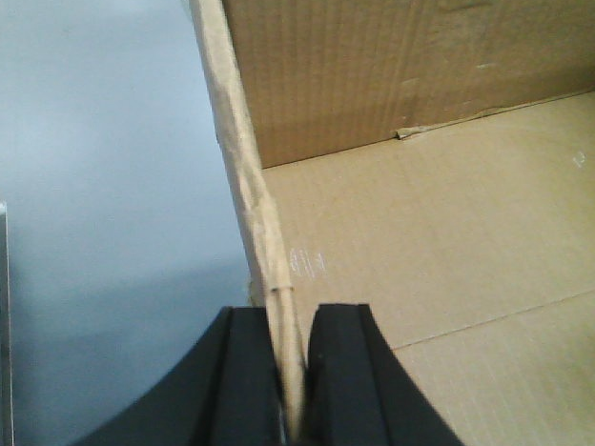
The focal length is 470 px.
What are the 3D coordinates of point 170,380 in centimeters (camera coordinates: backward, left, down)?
(-7.9, 2.1, 2.6)

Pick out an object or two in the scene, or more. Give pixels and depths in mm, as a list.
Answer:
- brown carton (441, 232): 312 mm

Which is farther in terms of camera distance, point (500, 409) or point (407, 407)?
point (500, 409)

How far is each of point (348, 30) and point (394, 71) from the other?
1.91 inches

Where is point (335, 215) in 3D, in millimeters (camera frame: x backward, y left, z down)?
(-321, -25, -5)

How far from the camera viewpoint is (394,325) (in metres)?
0.28

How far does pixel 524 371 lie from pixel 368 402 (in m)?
0.24

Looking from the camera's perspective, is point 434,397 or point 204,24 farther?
point 434,397

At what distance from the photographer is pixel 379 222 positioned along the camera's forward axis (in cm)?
31.6

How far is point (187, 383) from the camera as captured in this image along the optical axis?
77 mm

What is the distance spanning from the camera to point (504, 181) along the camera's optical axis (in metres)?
0.33

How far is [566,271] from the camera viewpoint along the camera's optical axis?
30.8 cm

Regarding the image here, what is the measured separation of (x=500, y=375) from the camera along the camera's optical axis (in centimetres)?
27.5

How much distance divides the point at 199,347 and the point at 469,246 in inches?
9.96

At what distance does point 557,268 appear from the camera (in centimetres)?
30.8

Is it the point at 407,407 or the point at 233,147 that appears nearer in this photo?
the point at 407,407

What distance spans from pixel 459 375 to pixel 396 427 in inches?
8.74

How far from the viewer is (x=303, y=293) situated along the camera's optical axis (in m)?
0.29
